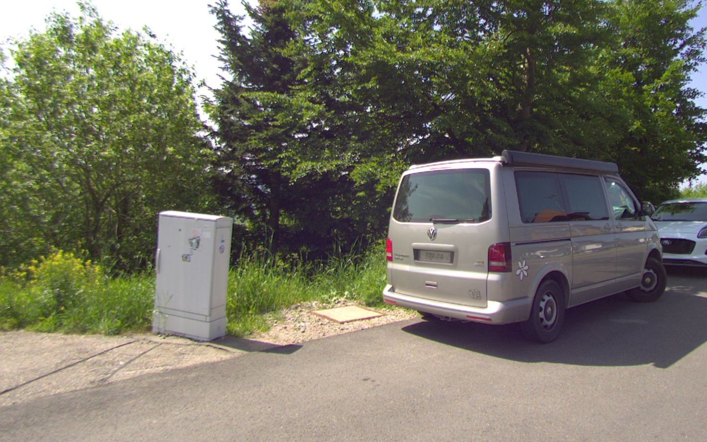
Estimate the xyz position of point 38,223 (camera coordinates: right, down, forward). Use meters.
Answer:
(-6.25, 0.04, 10.27)

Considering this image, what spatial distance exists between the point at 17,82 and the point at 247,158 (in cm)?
555

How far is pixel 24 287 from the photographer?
21.5 feet

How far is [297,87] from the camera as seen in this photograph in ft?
39.2

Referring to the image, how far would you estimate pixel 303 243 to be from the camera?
13.7 m

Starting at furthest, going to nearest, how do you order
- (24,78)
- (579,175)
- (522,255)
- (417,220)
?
(24,78)
(579,175)
(417,220)
(522,255)

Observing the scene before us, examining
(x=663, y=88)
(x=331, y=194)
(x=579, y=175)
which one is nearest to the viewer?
(x=579, y=175)

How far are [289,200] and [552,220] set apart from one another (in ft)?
33.4

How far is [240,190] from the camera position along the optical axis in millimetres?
11735

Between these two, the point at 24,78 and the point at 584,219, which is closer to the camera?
the point at 584,219

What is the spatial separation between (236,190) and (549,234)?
8267mm

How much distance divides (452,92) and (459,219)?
7.76 m

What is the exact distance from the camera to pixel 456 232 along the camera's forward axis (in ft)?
16.6

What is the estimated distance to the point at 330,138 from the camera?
41.8 feet

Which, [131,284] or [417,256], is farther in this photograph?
[131,284]

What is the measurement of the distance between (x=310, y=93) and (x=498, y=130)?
15.1 ft

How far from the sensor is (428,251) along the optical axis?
5.50 meters

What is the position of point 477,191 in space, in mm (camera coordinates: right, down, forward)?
(1230, -282, 4767)

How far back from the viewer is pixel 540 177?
16.9ft

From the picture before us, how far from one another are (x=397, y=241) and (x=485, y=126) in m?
4.95

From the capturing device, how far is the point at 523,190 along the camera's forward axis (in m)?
4.97

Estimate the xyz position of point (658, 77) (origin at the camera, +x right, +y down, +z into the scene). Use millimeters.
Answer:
(10761, -4882, 16341)

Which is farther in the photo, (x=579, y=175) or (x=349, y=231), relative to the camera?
(x=349, y=231)
